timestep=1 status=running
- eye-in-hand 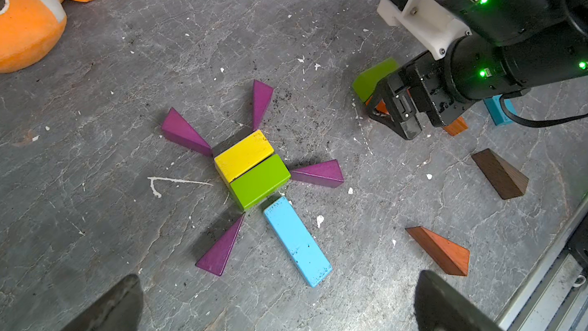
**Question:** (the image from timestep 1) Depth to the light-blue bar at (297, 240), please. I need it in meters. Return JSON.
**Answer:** {"result_m": 0.286}

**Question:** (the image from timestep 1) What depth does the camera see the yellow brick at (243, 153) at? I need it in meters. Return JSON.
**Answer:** {"result_m": 0.295}

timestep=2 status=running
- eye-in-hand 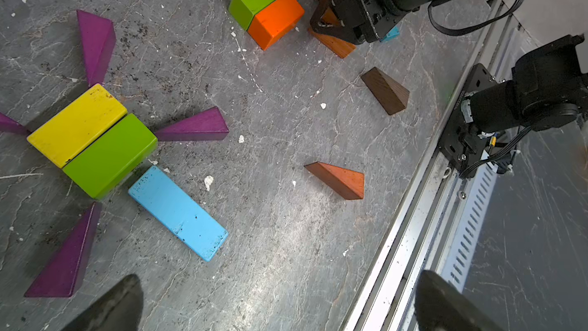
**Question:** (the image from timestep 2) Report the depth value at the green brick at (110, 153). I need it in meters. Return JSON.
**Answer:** {"result_m": 0.208}

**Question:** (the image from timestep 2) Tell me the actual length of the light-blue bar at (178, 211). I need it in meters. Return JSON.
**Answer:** {"result_m": 0.086}

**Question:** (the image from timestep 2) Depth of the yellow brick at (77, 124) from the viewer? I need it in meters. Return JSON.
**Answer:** {"result_m": 0.204}

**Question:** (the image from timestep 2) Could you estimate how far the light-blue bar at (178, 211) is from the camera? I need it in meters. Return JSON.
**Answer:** {"result_m": 0.230}

